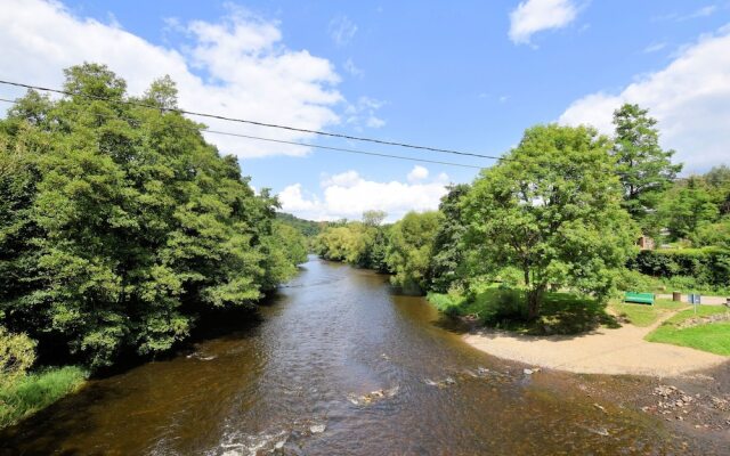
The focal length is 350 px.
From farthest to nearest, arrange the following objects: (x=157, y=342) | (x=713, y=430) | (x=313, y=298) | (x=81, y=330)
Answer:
(x=313, y=298) → (x=157, y=342) → (x=81, y=330) → (x=713, y=430)

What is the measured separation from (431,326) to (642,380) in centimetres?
1460

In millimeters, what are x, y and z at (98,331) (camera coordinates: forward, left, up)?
(16797, 12608, -4887)

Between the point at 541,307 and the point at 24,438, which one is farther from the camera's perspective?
the point at 541,307

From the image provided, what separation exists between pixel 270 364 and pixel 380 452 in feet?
34.0

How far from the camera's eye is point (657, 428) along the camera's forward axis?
12.7m

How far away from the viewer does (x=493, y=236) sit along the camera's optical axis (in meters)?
24.9

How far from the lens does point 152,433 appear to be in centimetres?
1300

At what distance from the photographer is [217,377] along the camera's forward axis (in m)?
18.3

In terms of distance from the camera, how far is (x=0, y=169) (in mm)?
14742

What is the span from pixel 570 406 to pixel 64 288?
73.1 feet

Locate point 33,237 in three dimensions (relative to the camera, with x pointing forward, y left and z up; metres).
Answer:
(16.30, 15.22, -0.45)

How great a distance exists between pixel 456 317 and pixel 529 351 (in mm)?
10958

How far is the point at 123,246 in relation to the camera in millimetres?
18703

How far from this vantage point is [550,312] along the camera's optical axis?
26359 millimetres

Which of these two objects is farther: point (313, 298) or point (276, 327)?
point (313, 298)

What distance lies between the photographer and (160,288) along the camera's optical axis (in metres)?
19.6

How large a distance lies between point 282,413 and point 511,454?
8.80 meters

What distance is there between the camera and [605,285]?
2083 cm

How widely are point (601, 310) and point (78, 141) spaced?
3311cm

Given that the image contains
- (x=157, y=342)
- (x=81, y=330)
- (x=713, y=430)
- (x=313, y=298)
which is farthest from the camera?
(x=313, y=298)

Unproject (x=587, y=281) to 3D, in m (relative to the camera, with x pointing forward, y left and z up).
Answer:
(20.94, -13.16, -3.13)

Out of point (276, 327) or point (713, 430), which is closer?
point (713, 430)
